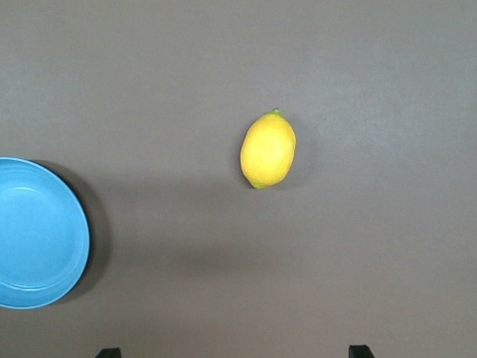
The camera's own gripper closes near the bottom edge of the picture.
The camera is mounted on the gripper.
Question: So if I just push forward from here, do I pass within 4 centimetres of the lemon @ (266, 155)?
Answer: No.

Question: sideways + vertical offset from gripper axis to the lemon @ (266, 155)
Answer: Right 0.7 inches, up 3.6 inches.

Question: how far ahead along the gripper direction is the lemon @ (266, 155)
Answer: Approx. 10.9 inches.

